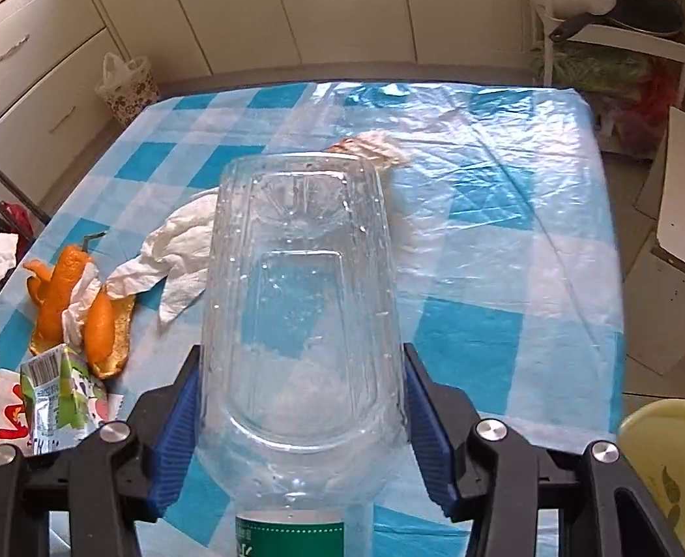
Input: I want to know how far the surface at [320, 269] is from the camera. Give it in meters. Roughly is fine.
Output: 0.11 meters
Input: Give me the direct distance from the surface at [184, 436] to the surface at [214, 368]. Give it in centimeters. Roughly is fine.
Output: 2 centimeters
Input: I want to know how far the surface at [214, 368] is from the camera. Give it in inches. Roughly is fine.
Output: 4 inches
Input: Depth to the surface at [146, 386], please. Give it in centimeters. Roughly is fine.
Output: 22 centimeters
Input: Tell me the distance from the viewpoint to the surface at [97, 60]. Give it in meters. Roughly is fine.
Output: 1.12 meters
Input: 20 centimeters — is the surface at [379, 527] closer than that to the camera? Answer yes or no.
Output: yes
